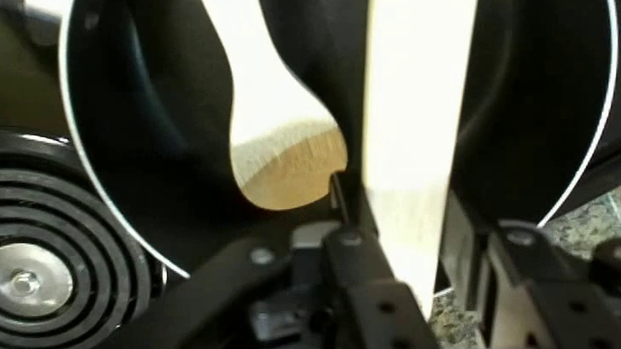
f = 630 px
Prompt: How much further from the lens than the point at (254, 294) is the point at (451, 265)?
a. 3.6in b. 2.1in
Response: b.

Prompt: I want to know how far the point at (492, 328) is from the point at (485, 97).
a. 5.8in b. 8.6in
Response: b.

Prompt: Pick the nearer of the point at (485, 97) and the point at (393, 245).
a. the point at (485, 97) b. the point at (393, 245)
Response: b.

Prompt: How much more distant from the viewpoint is the point at (251, 169) than the point at (492, 328)?
a. 19.7in b. 11.8in c. 7.0in
Response: c.

